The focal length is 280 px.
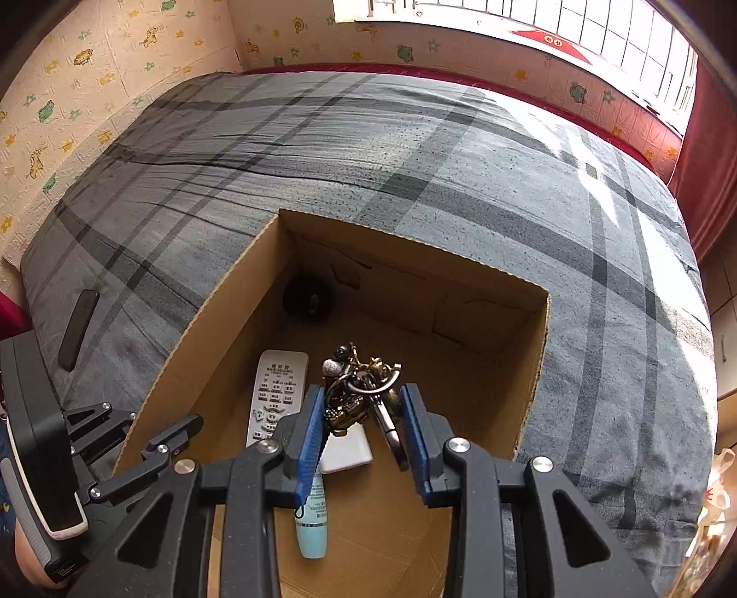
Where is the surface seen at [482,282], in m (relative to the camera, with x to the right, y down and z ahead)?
(0.081, -0.025, 0.179)

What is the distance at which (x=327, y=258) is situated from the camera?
0.241 m

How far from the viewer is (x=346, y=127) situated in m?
0.483

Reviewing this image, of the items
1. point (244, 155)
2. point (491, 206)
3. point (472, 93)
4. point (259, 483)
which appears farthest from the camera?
point (472, 93)

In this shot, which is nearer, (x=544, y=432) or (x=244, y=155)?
(x=544, y=432)

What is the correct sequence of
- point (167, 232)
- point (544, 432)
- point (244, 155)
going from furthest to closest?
point (244, 155)
point (167, 232)
point (544, 432)

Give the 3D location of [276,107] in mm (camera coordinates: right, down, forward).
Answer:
(-229, -558, 570)

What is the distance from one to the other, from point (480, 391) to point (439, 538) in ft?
0.447

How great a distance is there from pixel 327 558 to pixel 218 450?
0.474 ft

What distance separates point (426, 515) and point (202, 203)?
0.543m

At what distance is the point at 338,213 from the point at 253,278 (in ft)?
0.628

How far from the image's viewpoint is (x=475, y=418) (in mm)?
229

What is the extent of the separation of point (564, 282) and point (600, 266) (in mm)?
91

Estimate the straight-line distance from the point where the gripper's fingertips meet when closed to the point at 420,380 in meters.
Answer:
0.134

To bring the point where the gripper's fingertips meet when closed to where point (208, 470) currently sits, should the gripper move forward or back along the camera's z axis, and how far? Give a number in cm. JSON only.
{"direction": "back", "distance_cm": 6.2}

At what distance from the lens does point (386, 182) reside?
38.2 cm

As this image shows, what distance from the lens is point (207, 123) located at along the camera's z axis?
0.601m

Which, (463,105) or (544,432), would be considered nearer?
(544,432)

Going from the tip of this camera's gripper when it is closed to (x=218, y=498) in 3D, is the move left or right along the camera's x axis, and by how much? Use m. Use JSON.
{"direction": "left", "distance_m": 0.042}

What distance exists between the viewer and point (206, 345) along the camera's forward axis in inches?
7.30

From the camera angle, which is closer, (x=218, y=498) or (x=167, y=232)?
(x=218, y=498)

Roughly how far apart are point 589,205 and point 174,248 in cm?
70.0

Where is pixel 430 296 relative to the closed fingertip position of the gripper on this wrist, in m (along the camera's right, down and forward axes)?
(0.052, -0.055, 0.091)

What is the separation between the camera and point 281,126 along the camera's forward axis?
1.695ft

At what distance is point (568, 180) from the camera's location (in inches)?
14.94

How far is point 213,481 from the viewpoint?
6.3 cm

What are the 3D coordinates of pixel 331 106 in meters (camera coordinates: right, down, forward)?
(-0.074, -0.507, 0.534)
